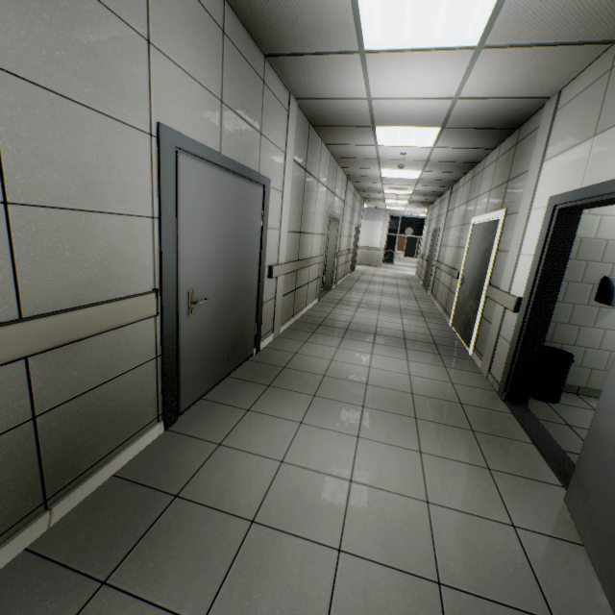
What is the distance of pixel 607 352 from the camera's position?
11.9ft

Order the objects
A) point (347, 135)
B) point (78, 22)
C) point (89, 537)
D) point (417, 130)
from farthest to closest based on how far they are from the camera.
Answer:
point (347, 135) → point (417, 130) → point (89, 537) → point (78, 22)

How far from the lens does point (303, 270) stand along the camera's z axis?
5.86 m

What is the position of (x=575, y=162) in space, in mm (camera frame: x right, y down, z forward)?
(2395, -1294, 2752)

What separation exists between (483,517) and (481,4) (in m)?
3.46

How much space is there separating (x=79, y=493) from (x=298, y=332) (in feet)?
11.9

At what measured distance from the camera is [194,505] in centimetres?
181

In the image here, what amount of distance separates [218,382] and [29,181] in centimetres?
233

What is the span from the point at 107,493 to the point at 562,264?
4.16 m

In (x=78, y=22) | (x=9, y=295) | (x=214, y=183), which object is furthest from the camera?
(x=214, y=183)

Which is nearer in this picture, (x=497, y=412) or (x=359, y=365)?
(x=497, y=412)

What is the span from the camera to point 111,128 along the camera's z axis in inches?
64.2

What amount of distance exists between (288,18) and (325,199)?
169 inches

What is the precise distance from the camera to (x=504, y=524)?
1891 mm

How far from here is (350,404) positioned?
10.1ft

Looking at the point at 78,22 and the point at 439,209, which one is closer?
the point at 78,22

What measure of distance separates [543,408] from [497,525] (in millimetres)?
2058

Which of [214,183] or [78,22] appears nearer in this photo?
[78,22]

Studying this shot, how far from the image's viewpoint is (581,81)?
285cm

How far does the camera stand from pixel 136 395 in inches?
82.8

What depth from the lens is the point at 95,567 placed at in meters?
1.45

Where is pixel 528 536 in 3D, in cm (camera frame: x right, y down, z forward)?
(131, 136, 182)

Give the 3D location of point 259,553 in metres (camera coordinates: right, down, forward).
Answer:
(-0.24, 1.27, 1.58)
